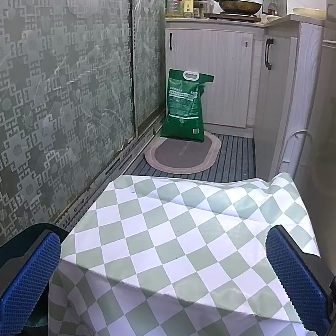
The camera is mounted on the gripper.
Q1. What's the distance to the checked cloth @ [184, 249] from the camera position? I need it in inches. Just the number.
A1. 10.9

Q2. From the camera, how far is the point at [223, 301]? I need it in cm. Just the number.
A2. 20.7

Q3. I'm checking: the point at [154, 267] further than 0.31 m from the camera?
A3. No

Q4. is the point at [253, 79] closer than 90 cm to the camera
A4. No

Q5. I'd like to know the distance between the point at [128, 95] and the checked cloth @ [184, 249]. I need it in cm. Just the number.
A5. 97.4

